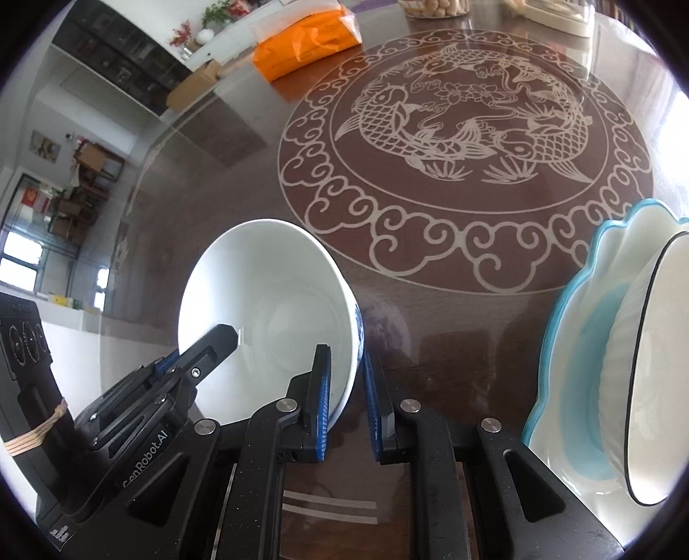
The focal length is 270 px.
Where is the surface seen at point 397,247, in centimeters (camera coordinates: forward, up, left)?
(15.7, 2.3, -3.4)

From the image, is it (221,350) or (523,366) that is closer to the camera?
(523,366)

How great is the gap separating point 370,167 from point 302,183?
2.28 inches

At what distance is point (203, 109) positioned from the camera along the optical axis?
379mm

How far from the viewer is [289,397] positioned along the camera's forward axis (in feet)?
0.271

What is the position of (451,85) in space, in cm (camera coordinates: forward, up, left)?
(17.0, 17.7, -9.8)

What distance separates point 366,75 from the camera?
214 millimetres

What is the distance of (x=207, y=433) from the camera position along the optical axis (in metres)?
0.061

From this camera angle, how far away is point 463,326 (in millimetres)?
131

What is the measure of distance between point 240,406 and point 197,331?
0.052 m

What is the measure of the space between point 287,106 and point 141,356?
0.350m

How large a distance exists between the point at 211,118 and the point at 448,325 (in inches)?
17.82

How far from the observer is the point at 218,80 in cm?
177.8

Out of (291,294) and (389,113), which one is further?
(389,113)

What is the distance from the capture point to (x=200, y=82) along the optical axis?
5.674 feet

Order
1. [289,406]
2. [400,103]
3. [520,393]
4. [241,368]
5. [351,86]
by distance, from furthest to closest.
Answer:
[351,86] → [400,103] → [241,368] → [520,393] → [289,406]

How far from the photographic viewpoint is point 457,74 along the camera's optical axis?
0.171 meters
